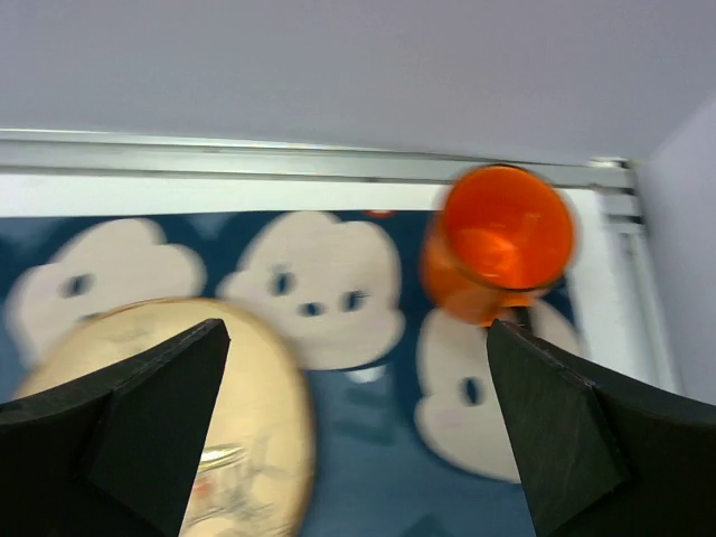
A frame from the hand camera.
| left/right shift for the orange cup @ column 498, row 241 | right by 0.112 m |
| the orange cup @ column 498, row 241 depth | 0.347 m |
